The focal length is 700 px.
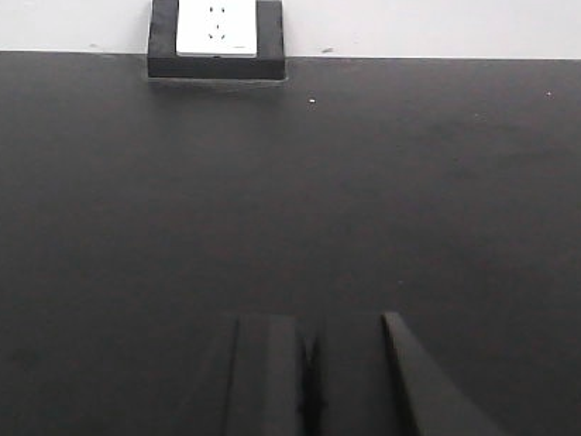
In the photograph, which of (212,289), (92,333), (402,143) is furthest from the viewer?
(402,143)

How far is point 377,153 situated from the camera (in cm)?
61.2

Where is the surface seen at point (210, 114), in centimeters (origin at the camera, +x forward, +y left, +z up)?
(67.5, 7.7, 10.0)

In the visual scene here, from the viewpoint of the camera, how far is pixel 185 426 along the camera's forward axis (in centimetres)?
8.8

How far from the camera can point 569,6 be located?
0.846m

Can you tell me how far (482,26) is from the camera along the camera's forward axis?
2.801 ft

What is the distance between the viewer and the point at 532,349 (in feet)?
1.305

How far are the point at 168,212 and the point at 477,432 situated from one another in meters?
0.443

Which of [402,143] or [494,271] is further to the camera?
[402,143]

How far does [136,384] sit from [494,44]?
26.68 inches

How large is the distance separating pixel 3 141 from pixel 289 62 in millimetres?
356

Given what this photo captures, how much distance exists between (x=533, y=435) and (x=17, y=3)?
72.8cm

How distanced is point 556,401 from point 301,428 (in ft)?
1.038

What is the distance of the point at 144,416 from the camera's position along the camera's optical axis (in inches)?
13.62

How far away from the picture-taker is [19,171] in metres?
0.558

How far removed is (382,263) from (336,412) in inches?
14.79

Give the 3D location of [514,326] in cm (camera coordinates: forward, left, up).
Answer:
(41.4, -13.2, -6.4)

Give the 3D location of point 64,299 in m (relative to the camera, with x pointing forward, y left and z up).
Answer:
(0.421, 0.134, -0.048)

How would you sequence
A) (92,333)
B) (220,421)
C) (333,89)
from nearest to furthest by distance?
1. (220,421)
2. (92,333)
3. (333,89)

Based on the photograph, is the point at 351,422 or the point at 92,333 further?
the point at 92,333

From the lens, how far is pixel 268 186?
55.1 cm

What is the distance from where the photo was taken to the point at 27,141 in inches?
23.81

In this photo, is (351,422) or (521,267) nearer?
(351,422)
